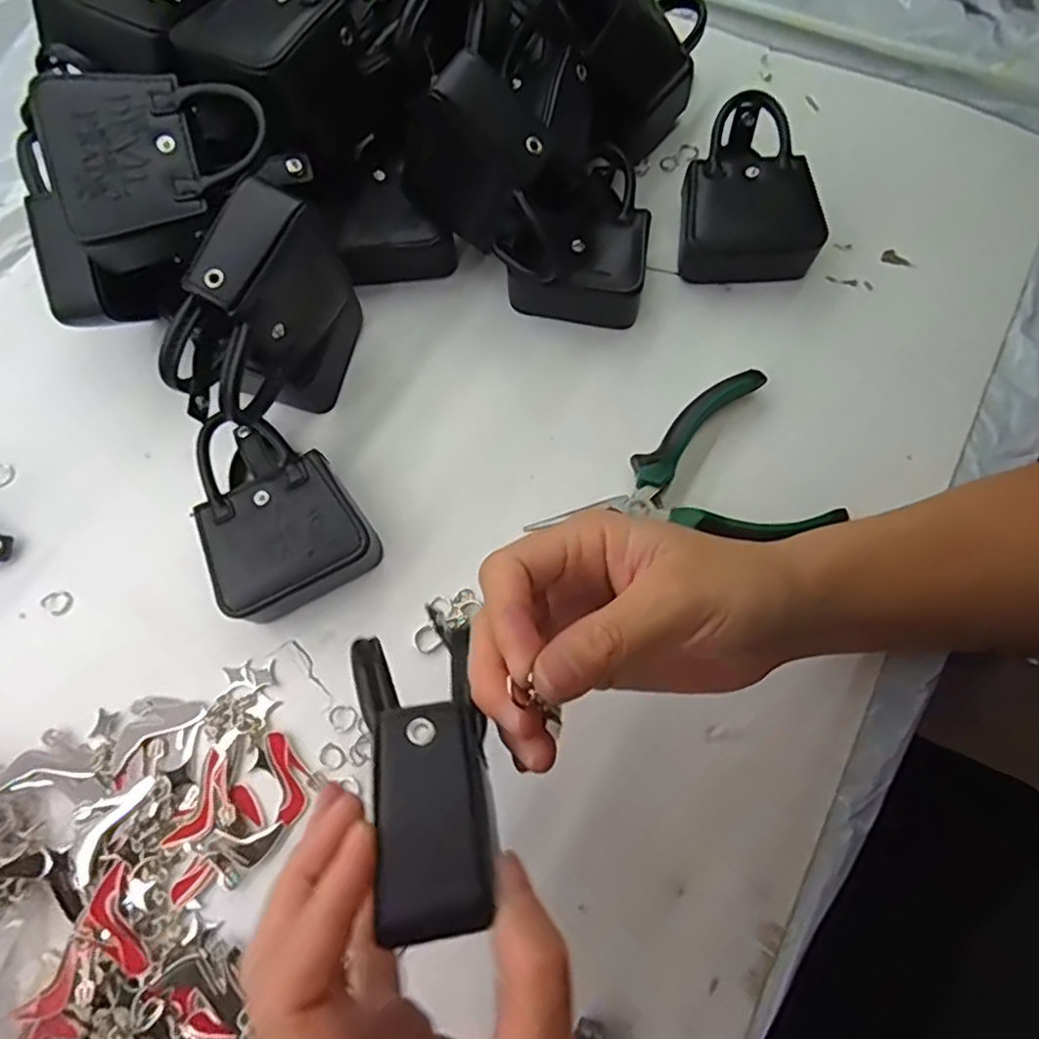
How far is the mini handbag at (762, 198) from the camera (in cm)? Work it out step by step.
Endpoints: (752, 89), (752, 283)
True span ≈ 11.3 cm
Apparent span = 283 - 89 = 194 px
Focal length ≈ 640 px
Depth = focal length * true span / apparent span = 640 * 11.3 / 194 = 37.3 cm
